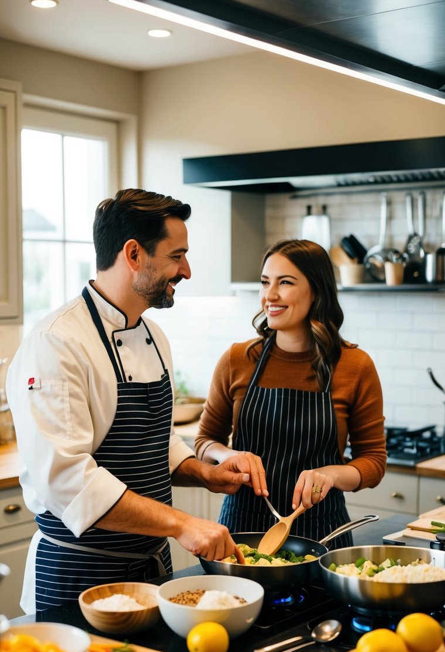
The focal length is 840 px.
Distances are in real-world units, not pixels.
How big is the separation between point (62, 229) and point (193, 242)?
0.74 metres

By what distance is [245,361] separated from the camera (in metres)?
2.71

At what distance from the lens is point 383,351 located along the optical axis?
4265mm

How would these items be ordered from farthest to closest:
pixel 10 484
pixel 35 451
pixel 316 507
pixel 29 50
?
1. pixel 29 50
2. pixel 10 484
3. pixel 316 507
4. pixel 35 451

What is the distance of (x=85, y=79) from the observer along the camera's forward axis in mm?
4528

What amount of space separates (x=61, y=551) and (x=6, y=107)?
237 centimetres

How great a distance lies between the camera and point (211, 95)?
4573 mm

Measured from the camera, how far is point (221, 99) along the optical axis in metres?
4.54

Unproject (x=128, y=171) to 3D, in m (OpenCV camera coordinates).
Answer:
(-0.55, -0.91, 4.93)

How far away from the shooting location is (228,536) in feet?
5.95

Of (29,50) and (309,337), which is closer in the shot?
(309,337)

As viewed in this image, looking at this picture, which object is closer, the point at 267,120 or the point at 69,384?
the point at 69,384

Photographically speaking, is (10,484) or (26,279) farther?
(26,279)

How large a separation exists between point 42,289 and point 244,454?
2626mm

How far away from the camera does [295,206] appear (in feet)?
15.1

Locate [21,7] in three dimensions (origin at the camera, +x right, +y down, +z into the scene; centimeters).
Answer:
(-86, -136, 359)

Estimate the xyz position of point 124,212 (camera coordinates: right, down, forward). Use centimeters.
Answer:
(-25, -29, 214)

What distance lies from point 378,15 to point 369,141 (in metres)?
2.50

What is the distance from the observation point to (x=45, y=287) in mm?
4622

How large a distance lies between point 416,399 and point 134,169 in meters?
2.08

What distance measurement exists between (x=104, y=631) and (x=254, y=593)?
31cm

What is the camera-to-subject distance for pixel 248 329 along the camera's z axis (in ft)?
15.6

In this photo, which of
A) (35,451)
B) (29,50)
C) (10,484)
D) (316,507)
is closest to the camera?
(35,451)
